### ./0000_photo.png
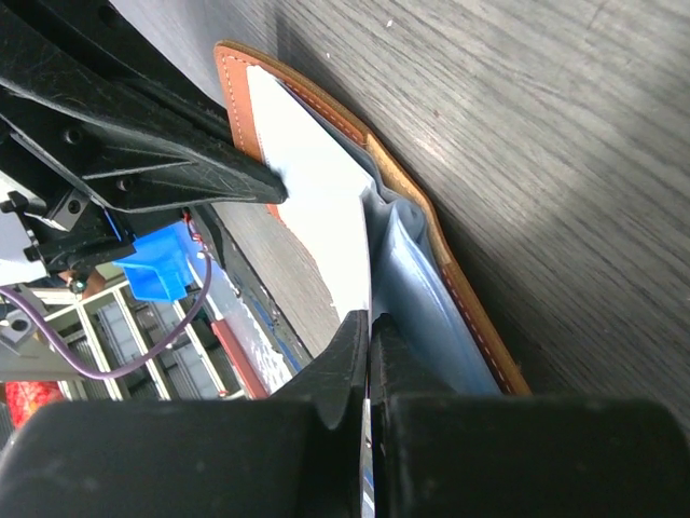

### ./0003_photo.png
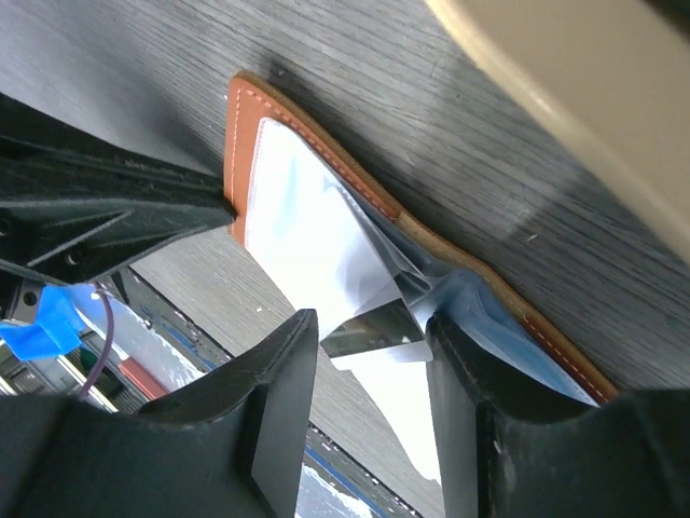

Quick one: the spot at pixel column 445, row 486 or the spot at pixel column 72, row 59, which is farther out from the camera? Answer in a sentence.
The spot at pixel column 72, row 59 is further away.
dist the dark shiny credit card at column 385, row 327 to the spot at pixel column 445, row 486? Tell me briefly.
Somewhere around 0.050 m.
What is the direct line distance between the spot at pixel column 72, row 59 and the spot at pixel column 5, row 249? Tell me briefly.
Somewhere around 0.096 m.
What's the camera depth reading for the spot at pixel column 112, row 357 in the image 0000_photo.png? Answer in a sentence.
It's roughly 4.099 m from the lens.
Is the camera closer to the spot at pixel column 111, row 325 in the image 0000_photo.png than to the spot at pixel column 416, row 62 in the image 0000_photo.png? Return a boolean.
False
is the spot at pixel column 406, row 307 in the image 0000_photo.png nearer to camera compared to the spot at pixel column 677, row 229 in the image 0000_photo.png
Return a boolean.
False
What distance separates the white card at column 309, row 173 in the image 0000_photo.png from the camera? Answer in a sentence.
The white card at column 309, row 173 in the image 0000_photo.png sits about 0.156 m away.
